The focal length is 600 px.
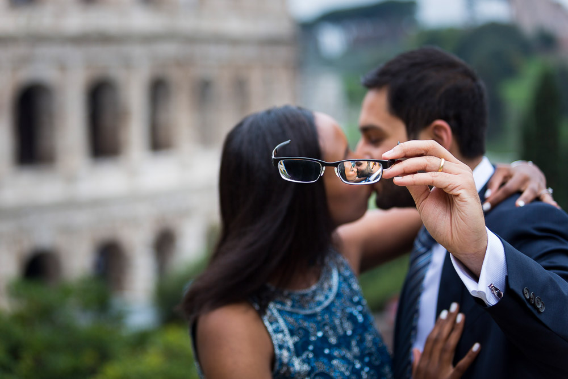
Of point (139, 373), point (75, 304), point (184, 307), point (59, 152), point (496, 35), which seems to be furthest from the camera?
point (496, 35)

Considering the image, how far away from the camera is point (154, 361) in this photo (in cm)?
612

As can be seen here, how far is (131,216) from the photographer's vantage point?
18469 mm

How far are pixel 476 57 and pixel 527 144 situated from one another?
29.4 feet

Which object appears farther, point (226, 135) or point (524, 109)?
point (524, 109)

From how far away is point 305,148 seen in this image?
2.41 meters

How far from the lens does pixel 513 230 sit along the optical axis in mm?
2125

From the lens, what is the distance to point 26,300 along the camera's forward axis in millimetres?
7953

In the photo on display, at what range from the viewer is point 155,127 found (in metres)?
20.4

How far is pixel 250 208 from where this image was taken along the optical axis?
8.04 ft

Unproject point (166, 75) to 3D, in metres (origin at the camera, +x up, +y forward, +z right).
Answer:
(3.68, 19.48, -3.80)

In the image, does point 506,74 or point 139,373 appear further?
point 506,74

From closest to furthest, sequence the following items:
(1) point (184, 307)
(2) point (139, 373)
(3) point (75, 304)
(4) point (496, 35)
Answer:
(1) point (184, 307) → (2) point (139, 373) → (3) point (75, 304) → (4) point (496, 35)

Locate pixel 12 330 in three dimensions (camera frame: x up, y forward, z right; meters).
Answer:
(-1.57, 6.68, -3.02)

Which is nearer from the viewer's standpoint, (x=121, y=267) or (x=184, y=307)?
(x=184, y=307)

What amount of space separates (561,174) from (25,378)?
10.4 metres

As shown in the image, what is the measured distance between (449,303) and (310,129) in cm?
88

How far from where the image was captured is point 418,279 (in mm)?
2570

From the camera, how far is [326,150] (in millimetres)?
2467

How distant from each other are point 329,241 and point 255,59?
66.5ft

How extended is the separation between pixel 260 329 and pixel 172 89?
18196 millimetres

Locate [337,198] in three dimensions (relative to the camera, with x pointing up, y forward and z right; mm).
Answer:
(-38, 2545, 227)

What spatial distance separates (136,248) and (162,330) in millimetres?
10511
